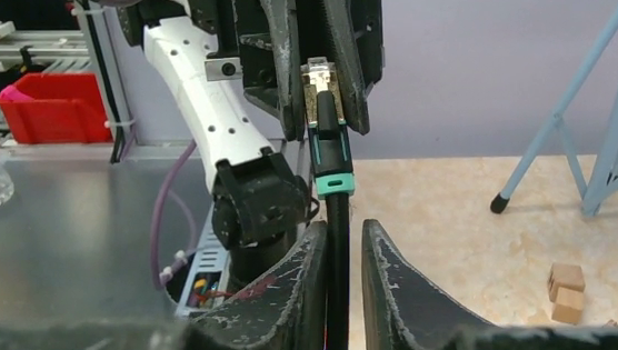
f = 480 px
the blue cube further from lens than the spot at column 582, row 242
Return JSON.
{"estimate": null}
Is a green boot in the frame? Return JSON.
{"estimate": true}
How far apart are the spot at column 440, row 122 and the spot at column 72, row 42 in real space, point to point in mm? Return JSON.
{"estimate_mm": 897}
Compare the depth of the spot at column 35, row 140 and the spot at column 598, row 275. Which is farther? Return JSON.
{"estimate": "spot at column 35, row 140"}
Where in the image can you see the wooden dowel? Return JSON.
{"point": null}
